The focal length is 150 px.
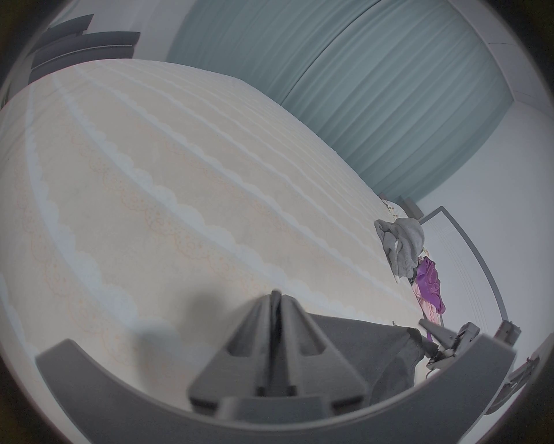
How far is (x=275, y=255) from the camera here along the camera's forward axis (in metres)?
0.14

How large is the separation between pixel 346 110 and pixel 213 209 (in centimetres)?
142.5

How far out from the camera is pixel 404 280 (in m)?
0.37

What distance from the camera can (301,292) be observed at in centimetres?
12.8

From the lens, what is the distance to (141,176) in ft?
0.32

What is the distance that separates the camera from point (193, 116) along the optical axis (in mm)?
190

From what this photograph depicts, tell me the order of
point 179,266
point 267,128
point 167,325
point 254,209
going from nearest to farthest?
point 167,325
point 179,266
point 254,209
point 267,128

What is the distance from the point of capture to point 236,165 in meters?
0.18

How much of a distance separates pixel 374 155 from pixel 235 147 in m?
1.44

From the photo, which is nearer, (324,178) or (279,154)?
(279,154)

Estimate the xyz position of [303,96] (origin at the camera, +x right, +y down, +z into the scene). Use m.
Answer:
(0.228, -1.063, 1.021)

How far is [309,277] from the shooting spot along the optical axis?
0.476ft

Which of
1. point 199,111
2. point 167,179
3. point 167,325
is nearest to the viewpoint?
point 167,325

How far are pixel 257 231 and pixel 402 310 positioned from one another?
1.222 ft

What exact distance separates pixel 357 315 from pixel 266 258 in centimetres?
14.1

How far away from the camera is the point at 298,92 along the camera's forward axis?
1009mm

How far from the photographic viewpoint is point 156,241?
0.271 feet

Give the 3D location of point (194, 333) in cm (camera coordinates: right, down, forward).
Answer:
(-4.8, 6.4, 6.7)

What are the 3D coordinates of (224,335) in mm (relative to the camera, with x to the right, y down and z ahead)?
(-32, 70, 76)

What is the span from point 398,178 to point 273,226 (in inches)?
65.30

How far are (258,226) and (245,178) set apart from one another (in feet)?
0.23

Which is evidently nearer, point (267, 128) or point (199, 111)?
point (199, 111)
